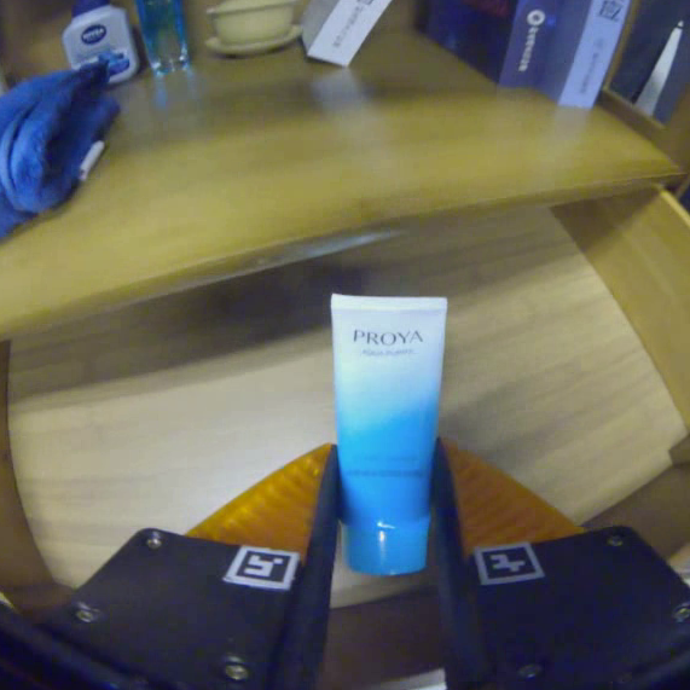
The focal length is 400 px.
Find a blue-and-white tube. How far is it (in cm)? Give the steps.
Position in the image: (388, 418)
Endpoints: (336, 434), (437, 437)
Apparent size = sqrt((437 - 336)^2 + (437 - 434)^2) = 101 px
True size: about 3.3 cm
Depth = focal length * true size / apparent size = 400 * 3.3 / 101 = 13.1 cm
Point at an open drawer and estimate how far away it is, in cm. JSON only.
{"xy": [525, 358], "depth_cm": 24.2}
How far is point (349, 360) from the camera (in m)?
0.121
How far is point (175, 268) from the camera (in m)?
0.128
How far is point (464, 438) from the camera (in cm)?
21.2
